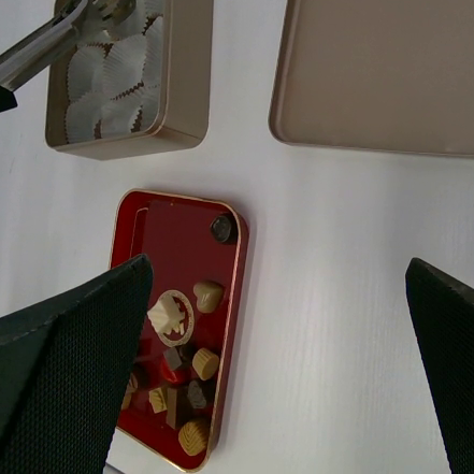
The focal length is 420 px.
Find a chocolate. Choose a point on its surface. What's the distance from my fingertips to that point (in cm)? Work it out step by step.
Where the fingertips would meet: pixel (277, 266), depth ≈ 14.9 cm
Chocolate: pixel (201, 392), depth ≈ 36.2 cm
Forward = object depth − fingertip depth = 36.2 − 14.9 = 21.3 cm
Right of the fingertips ≈ -7.0 cm
Down from the fingertips ≈ 13.5 cm
Distance = √(forward² + right² + down²) = √(21.3² + (-7.0)² + 13.5²) = 26.2 cm
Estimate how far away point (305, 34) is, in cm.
35.9
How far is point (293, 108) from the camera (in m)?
0.360
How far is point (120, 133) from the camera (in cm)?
43.3
